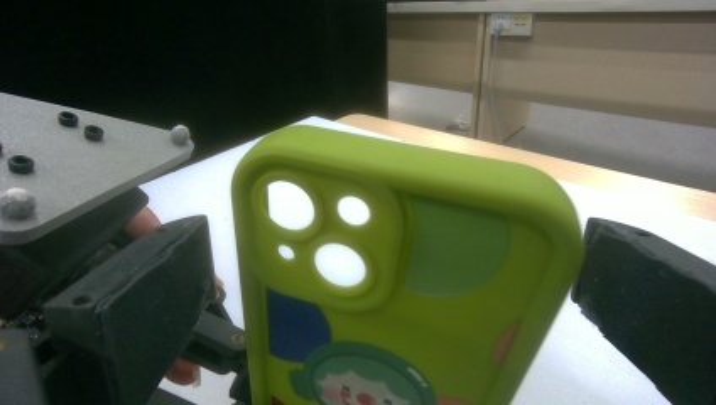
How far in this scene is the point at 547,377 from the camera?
0.213m

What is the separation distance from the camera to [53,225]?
7.9 centimetres

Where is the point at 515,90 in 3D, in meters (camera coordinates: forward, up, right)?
(1.591, 0.490, 0.688)

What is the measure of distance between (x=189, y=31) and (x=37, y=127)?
118.6cm

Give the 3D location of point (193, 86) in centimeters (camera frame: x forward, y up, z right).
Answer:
(113.6, 36.1, -51.1)

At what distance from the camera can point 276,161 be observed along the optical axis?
80 millimetres

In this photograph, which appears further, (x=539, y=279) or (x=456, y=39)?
(x=456, y=39)

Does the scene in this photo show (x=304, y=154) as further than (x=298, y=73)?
No

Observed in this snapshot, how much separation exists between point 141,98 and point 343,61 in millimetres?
767

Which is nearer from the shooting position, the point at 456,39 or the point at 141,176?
the point at 141,176

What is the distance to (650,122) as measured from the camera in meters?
1.348

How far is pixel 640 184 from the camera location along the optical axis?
40.5cm

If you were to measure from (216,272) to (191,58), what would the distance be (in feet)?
3.318

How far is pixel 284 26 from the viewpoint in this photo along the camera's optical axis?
52.97 inches

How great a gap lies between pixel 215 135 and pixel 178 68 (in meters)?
0.241

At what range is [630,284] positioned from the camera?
2.64 inches

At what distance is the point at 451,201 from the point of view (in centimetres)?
7.1

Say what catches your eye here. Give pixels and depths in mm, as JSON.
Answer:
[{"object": "case", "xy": [406, 279], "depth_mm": 84}]
